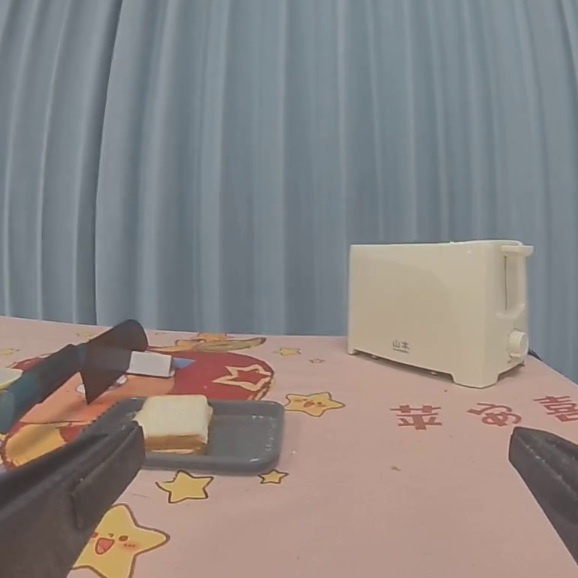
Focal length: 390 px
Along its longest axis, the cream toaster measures 9.0 inches.
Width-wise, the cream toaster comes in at 5.7 inches.
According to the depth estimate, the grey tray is 11.8 inches from the camera.
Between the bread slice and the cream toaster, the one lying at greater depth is the cream toaster.
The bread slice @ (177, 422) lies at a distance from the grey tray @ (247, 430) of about 2.4 inches.
